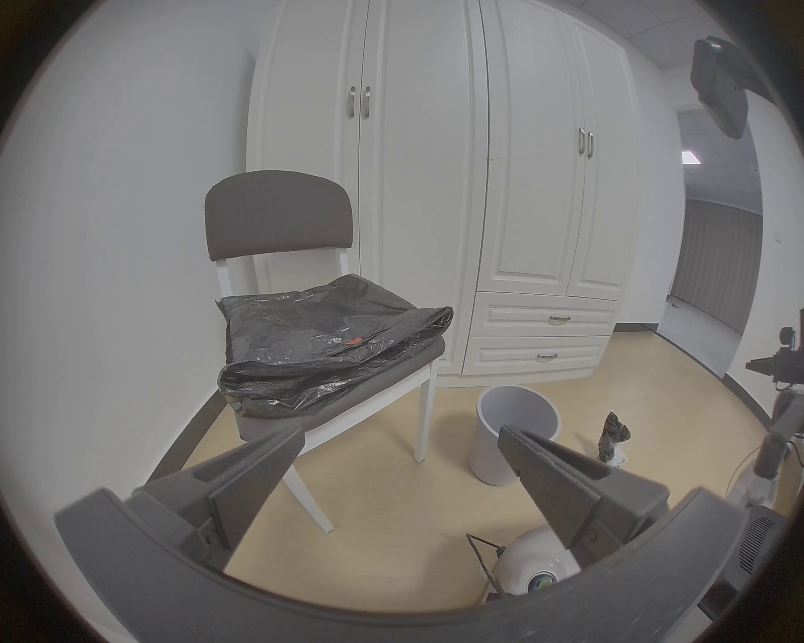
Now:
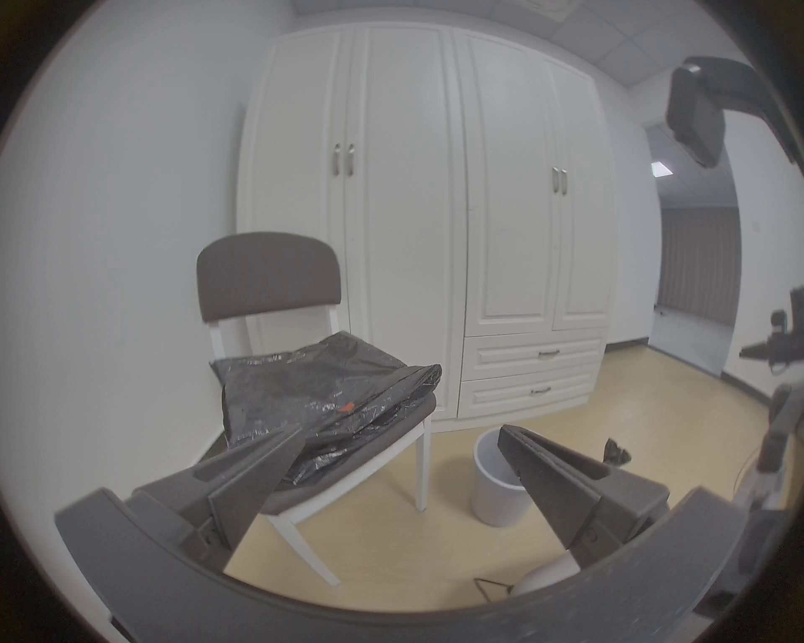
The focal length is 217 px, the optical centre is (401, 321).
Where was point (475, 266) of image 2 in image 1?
[492, 219]
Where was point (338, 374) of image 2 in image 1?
[346, 312]
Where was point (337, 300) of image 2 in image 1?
[348, 243]
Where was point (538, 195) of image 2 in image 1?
[563, 154]
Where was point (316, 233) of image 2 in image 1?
[329, 175]
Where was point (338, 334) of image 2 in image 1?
[348, 276]
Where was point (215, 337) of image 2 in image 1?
[222, 275]
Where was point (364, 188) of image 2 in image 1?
[380, 130]
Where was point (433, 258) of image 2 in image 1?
[449, 207]
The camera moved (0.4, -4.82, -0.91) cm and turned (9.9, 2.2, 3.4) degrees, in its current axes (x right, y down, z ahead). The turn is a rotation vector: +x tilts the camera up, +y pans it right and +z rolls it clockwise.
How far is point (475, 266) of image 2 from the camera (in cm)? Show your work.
In image 1: (492, 219)
Lens distortion: too large to triangulate
Estimated depth: about 70.3 cm
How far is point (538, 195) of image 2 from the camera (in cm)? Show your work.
In image 1: (563, 154)
Lens distortion: too large to triangulate
Estimated depth: about 64.6 cm
